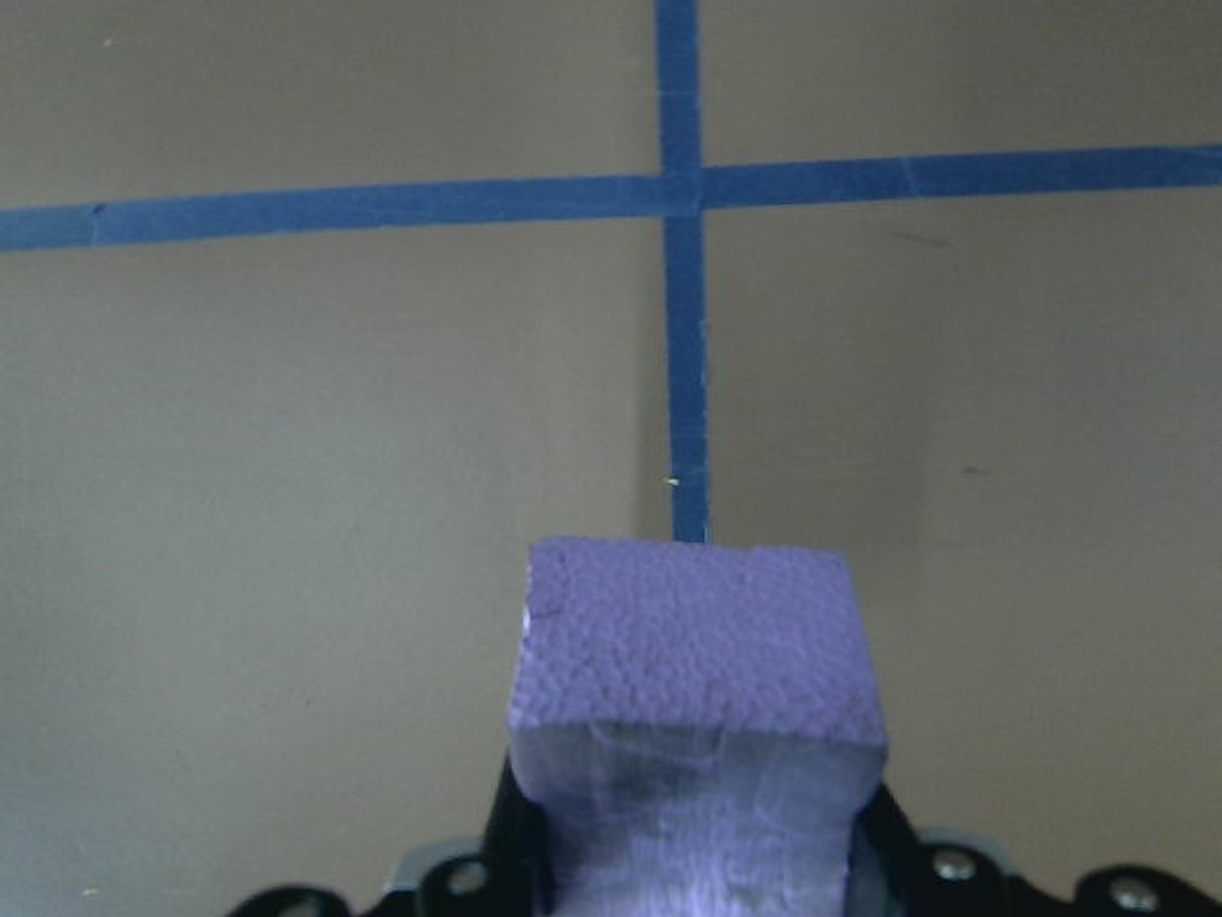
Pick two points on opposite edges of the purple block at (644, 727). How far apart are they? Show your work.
Real size: about 5.2 cm
Edge pixels: (510, 727), (883, 727)
Size in the image = 883 - 510 = 373 px
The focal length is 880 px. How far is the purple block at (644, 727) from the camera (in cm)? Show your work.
Depth = focal length * real size / size in the image = 880 * 5.2 / 373 = 12.3 cm
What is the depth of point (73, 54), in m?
0.203
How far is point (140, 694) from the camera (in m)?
0.253
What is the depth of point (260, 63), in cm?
20.5
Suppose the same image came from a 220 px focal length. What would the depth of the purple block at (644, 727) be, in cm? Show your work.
Depth = focal length * real size / size in the image = 220 * 5.2 / 373 = 3.1 cm
